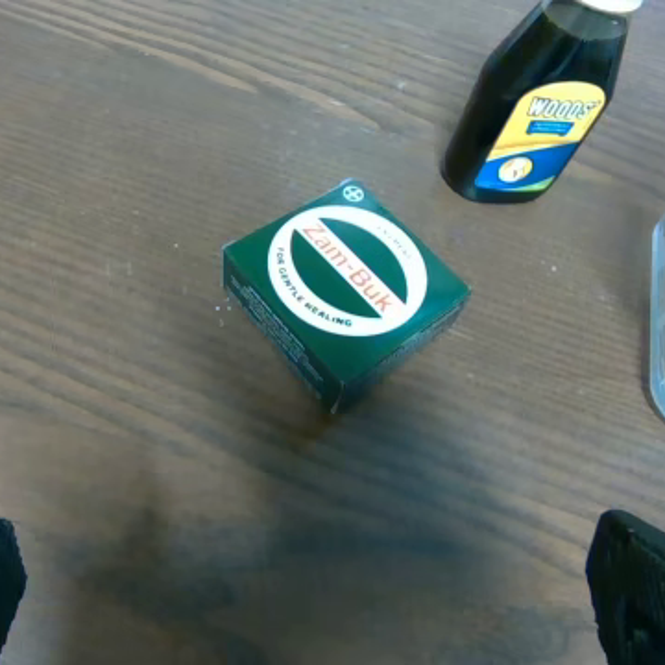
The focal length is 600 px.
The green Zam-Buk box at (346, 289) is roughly 6.4 centimeters across.
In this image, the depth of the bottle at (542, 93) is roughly 22.2 centimeters.
